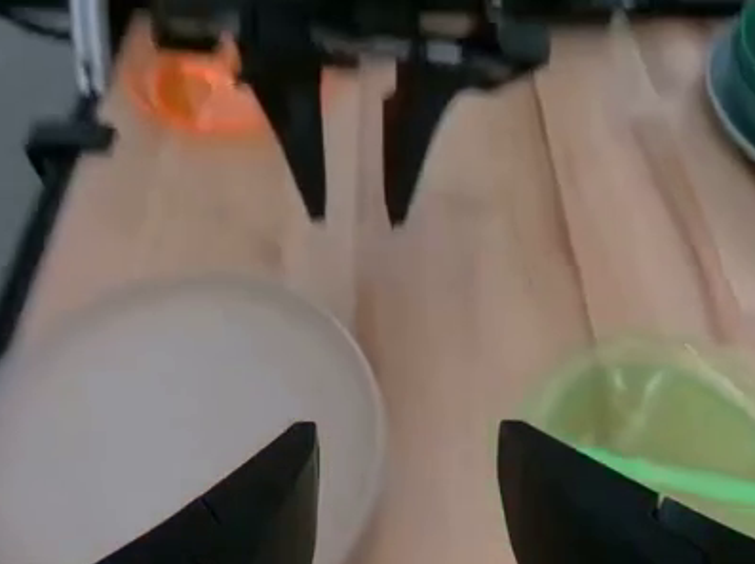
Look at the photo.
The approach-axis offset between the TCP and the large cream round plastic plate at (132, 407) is 7.6 inches.
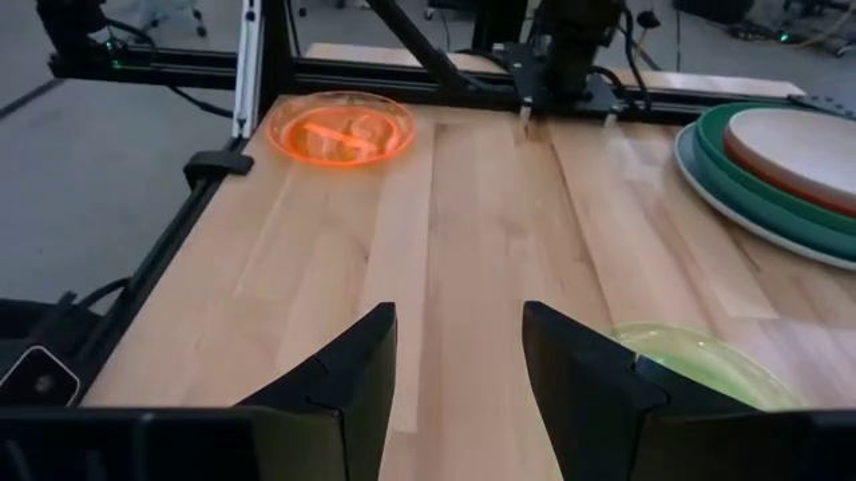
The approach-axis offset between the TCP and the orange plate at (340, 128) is 15.2 inches.
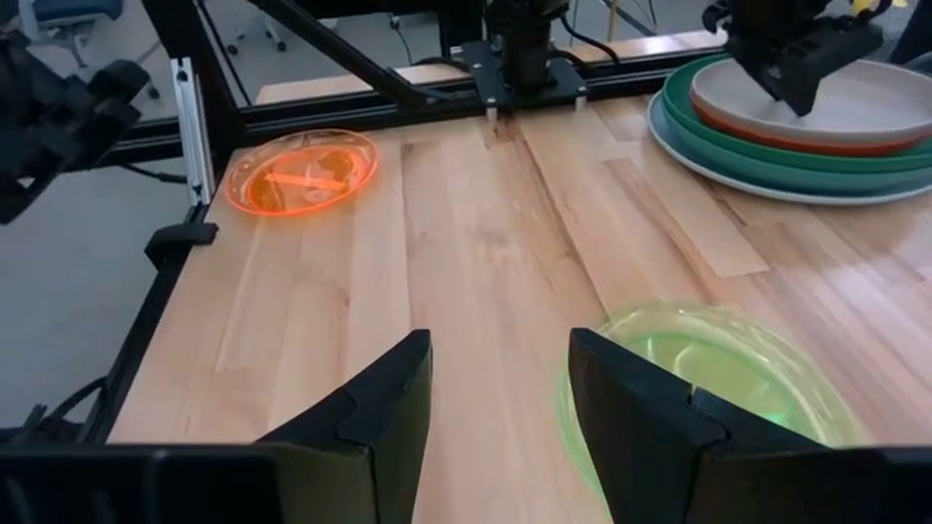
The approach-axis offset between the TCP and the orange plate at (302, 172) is 15.5 inches.
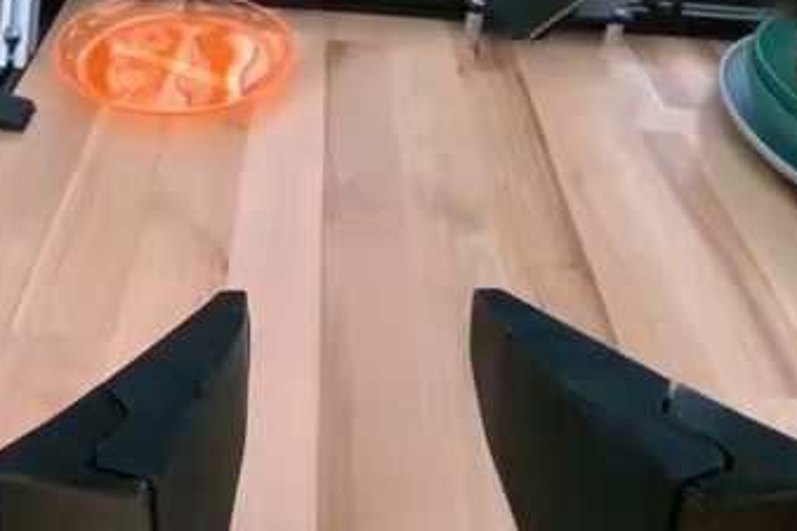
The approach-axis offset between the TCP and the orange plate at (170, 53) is 16.2 inches.
